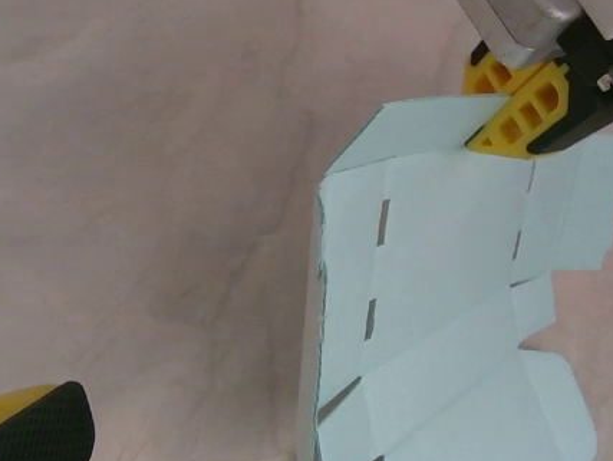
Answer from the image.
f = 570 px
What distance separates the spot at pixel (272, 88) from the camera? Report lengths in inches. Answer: Around 14 inches.
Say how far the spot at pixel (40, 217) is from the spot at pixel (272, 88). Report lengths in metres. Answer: Around 0.15 metres.
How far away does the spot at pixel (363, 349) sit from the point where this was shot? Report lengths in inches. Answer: Around 10 inches.
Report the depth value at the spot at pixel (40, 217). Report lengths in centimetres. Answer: Around 27 centimetres.
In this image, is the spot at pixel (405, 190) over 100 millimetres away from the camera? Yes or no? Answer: Yes.
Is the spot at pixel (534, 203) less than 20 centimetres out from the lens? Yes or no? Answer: No.
